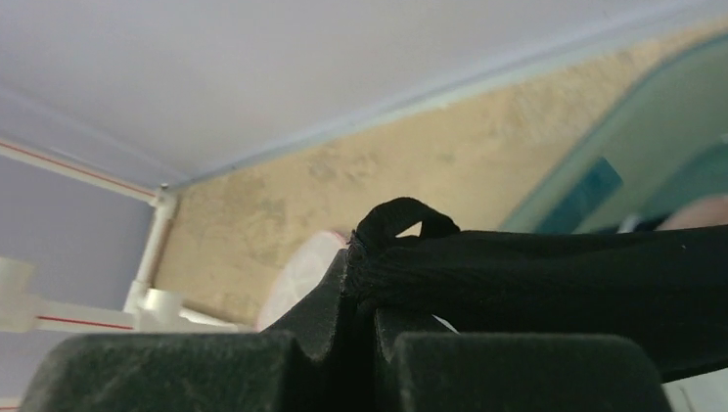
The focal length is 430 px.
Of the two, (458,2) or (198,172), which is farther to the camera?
(198,172)

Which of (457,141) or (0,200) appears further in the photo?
(0,200)

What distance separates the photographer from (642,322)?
105mm

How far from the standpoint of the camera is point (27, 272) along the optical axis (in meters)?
0.36

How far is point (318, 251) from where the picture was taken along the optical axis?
0.50m

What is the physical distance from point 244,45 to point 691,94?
43.3 cm

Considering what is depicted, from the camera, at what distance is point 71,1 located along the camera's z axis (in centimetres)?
46.5

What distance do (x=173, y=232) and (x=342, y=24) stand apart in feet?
1.84

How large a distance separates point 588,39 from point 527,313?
408 millimetres

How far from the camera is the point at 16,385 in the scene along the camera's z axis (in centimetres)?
71.9

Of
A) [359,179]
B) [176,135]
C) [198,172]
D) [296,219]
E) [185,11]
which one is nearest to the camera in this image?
[185,11]

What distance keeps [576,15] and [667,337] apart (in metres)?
0.39

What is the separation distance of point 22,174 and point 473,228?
82.4 cm

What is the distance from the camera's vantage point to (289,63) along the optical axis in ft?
1.70

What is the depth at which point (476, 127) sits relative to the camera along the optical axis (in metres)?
0.46

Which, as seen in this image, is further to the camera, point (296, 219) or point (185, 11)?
point (296, 219)

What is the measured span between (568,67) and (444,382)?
45.2 centimetres

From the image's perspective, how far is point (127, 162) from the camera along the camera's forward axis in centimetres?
80.2

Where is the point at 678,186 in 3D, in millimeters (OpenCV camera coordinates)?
(234, -15, 314)

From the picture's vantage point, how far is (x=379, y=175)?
1.719 feet

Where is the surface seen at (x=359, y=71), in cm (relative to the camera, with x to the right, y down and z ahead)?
(-0.5, -16.2, 51.8)

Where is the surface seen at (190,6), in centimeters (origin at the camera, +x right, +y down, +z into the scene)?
(-18.4, -21.1, 45.0)

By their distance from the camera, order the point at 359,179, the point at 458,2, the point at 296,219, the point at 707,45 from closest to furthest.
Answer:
the point at 707,45 → the point at 458,2 → the point at 359,179 → the point at 296,219
